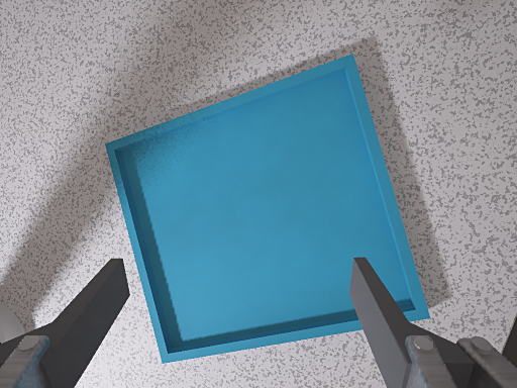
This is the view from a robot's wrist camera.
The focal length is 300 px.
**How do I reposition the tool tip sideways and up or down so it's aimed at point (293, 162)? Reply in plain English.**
Approximately 3.3 centimetres to the right and 2.0 centimetres up.

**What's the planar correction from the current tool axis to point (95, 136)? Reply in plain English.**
The move is 13.2 centimetres to the left and 3.0 centimetres up.

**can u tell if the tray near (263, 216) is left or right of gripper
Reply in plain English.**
Hmm, right.

